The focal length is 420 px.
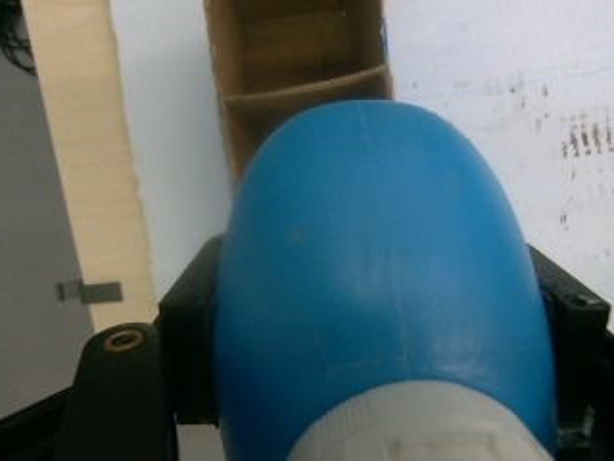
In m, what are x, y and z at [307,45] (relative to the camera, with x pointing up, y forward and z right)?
(0.172, 0.386, 0.001)

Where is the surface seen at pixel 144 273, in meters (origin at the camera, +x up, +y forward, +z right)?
(-0.045, 0.442, -0.169)

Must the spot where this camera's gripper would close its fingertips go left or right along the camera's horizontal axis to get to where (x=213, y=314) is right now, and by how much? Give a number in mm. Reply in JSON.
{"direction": "left", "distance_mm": 31}

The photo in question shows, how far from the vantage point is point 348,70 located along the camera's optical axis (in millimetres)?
388

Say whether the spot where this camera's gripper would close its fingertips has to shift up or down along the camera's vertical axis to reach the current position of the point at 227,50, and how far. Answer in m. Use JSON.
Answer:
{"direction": "up", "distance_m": 0.130}

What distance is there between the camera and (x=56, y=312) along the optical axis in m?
1.127

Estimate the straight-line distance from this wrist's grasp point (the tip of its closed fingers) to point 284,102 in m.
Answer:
0.164

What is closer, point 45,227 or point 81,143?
point 81,143

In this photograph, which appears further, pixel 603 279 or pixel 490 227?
pixel 603 279

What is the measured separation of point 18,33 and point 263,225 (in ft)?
4.187

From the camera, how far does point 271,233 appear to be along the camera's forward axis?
0.076m

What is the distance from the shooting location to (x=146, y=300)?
1.466 feet

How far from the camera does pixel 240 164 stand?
0.846 feet

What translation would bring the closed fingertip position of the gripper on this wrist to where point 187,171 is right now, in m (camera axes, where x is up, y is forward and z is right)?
(0.065, 0.302, -0.132)

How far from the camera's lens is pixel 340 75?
1.278ft

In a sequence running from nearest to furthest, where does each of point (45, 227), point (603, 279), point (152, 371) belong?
point (152, 371), point (603, 279), point (45, 227)

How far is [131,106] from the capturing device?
1.343 feet

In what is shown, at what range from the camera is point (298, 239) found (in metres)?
0.073

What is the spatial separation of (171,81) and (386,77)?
0.250 m

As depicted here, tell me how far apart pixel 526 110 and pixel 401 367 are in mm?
408

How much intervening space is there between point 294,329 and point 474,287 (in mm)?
30

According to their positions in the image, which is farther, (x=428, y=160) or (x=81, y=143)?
(x=81, y=143)

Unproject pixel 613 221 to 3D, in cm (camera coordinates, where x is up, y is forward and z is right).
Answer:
(0.9, 40.4, 30.7)

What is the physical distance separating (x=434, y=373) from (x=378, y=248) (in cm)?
2.1

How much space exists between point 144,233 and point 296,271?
39.9cm

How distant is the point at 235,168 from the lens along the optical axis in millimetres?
246

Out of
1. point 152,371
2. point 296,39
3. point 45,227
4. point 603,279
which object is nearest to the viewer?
point 152,371
